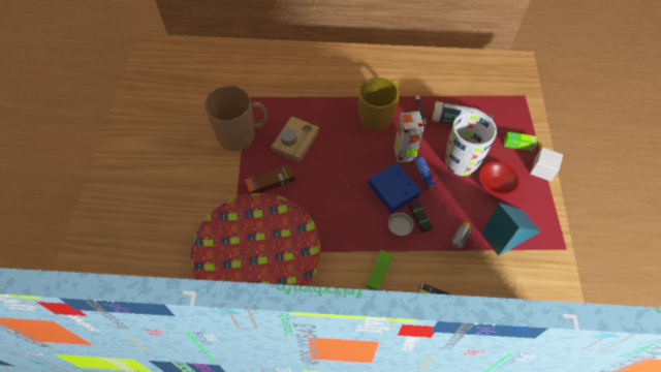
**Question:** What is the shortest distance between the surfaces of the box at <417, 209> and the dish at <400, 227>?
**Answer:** 1.1 cm.

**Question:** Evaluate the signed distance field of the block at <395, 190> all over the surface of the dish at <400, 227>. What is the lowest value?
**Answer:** 0.9 cm.

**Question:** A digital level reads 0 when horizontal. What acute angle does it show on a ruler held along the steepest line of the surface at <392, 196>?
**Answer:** 1°.

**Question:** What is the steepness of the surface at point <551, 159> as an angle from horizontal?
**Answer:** 0°.

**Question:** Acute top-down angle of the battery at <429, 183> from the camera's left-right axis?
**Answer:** 73°.

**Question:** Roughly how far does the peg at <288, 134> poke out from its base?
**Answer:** 2.0 cm.

